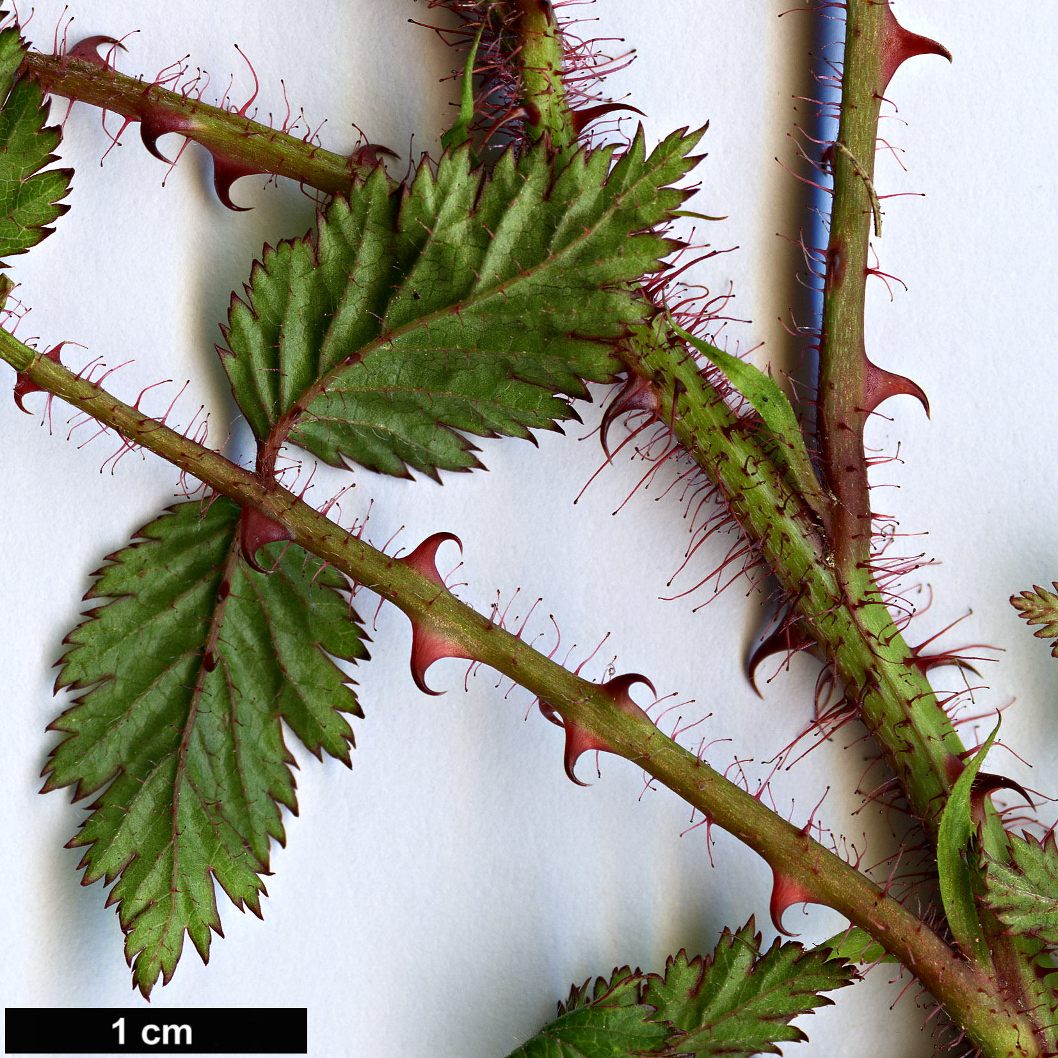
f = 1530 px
Check the length of the green leaflet at pixel (197, 722). Give it in cm. 1.6 centimeters
Width across the green leaflet at pixel (197, 722), please. Give it in cm. 1.0 centimeters
Estimate the real-world distance between the green leaflet at pixel (197, 722) and the prickly stem at pixel (198, 124). Give it in cm. 1.9 centimeters
